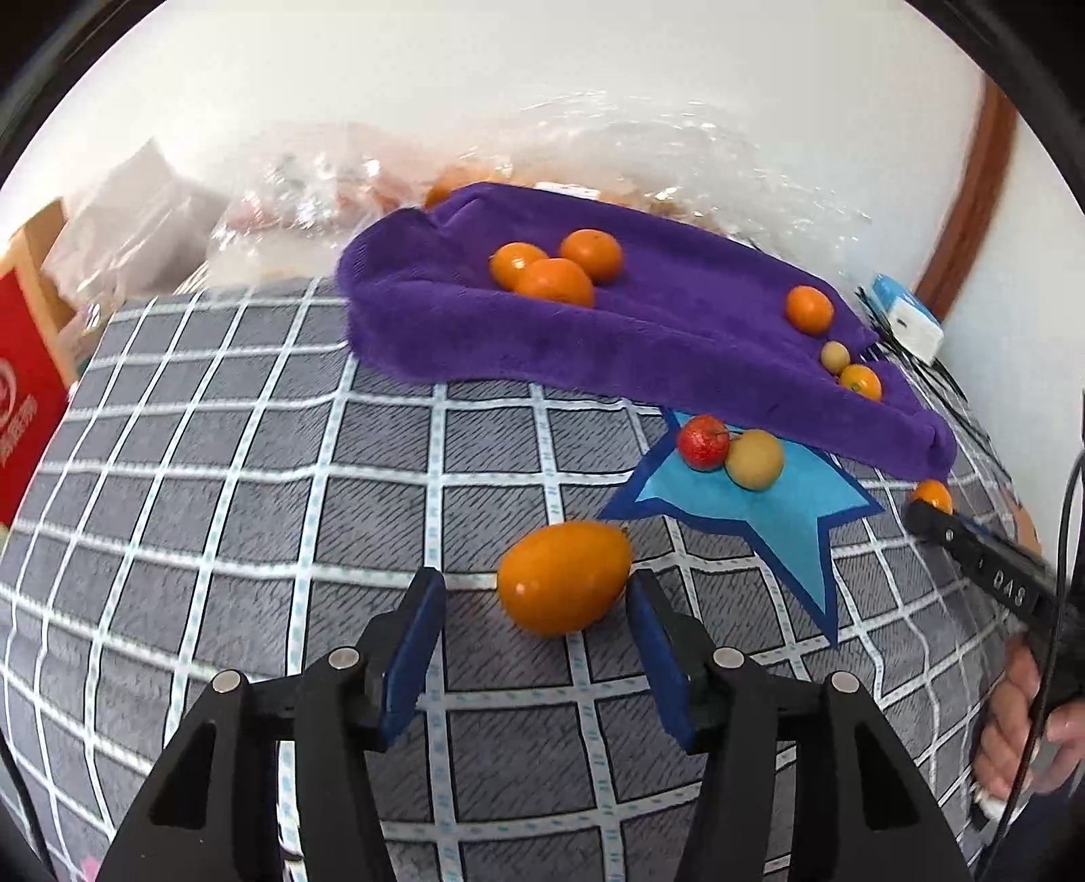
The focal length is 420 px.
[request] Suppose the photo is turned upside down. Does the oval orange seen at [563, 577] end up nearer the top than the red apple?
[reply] Yes
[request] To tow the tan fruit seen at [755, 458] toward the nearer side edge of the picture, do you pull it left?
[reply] No
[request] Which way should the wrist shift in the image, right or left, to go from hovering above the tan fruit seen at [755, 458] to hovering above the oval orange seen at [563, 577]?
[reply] Left
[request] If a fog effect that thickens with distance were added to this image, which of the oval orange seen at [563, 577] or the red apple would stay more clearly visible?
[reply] The oval orange
